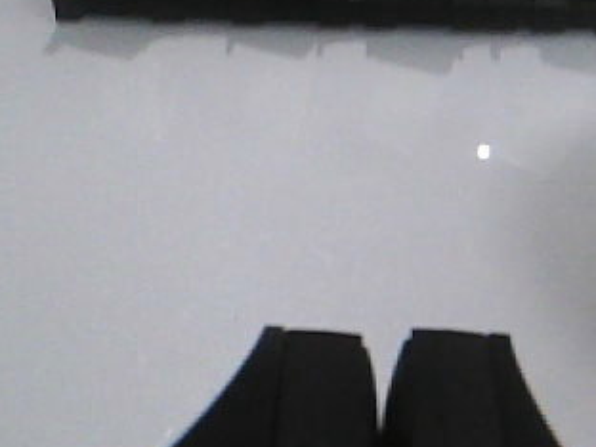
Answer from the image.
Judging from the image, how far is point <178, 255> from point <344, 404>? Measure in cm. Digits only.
40.1
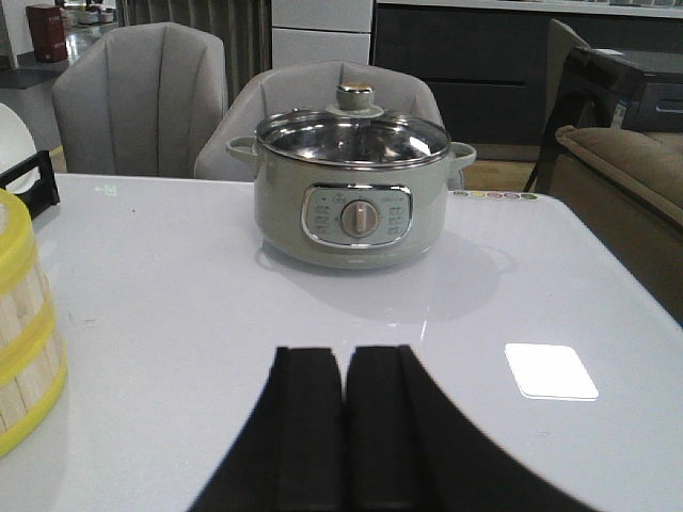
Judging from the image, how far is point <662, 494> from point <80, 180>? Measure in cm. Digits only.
84.3
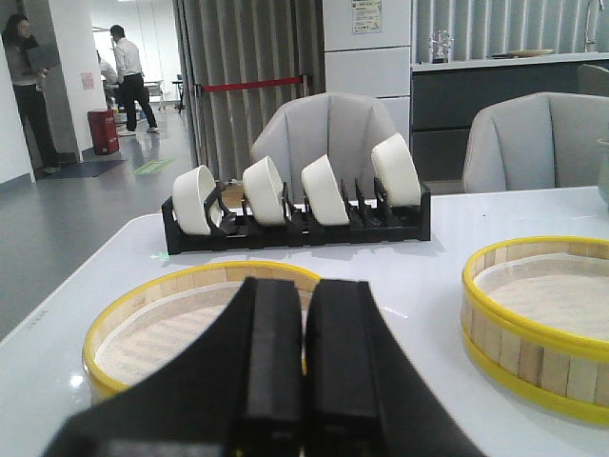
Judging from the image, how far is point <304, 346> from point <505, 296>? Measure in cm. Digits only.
43.7
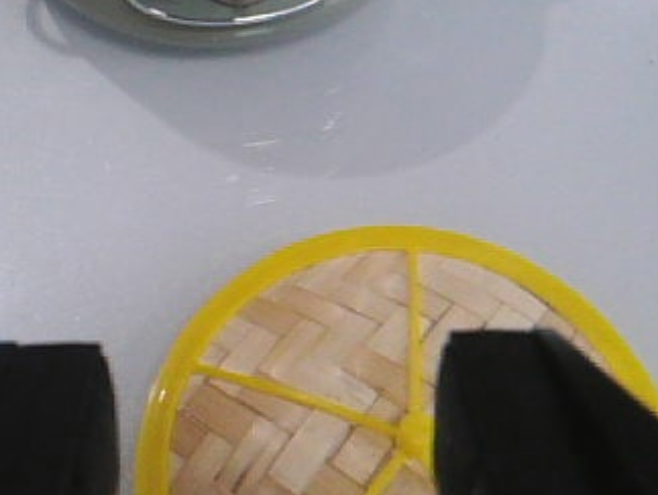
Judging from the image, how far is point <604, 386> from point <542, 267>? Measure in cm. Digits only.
40.4
